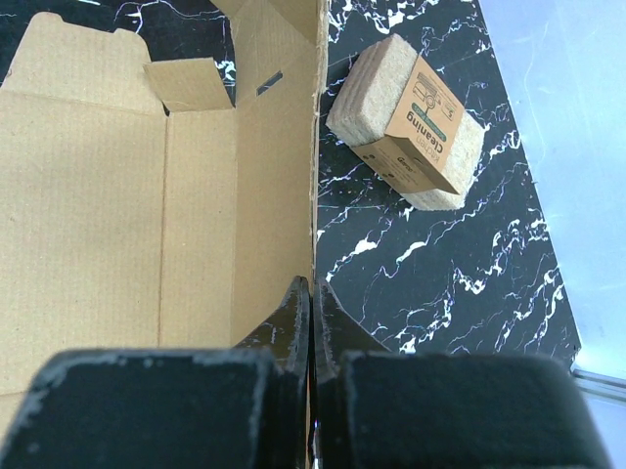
dist the surface at <229, 277> to the surface at <551, 446> (m): 0.246
nearer the camera, the surface at <551, 446> or the surface at <501, 243>: surface at <551, 446>
the surface at <450, 197> observed depth (m): 0.367
